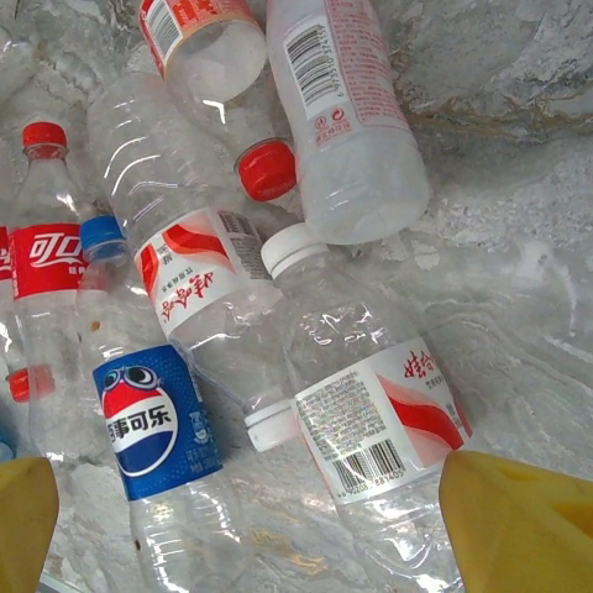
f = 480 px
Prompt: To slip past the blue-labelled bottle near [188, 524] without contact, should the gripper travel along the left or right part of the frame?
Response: right

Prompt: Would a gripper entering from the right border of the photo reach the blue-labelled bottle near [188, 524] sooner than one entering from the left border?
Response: no

